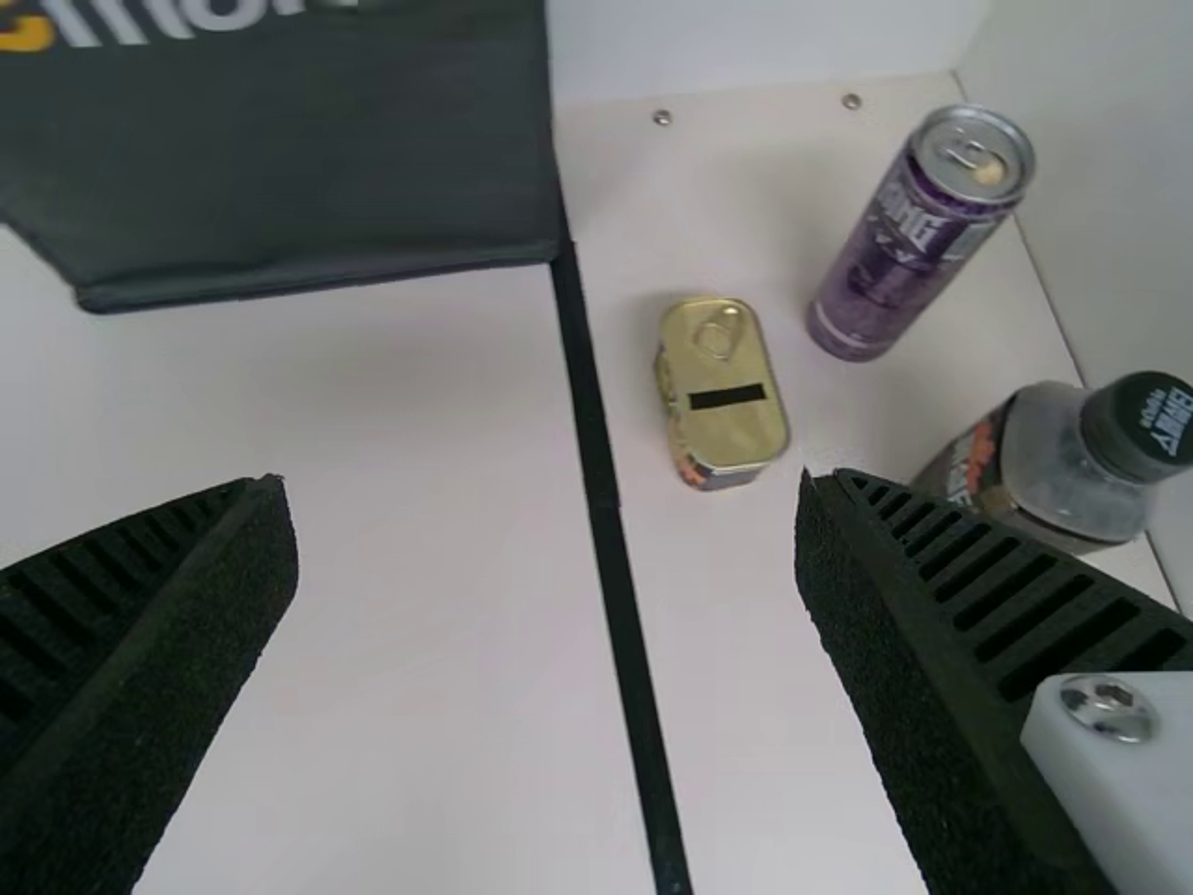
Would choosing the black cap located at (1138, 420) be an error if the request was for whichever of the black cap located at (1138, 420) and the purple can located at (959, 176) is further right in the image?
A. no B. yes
A.
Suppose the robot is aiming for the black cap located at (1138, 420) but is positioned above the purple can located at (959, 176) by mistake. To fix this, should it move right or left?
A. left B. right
B.
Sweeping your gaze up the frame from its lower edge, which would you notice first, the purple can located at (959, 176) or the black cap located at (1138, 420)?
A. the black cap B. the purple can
A.
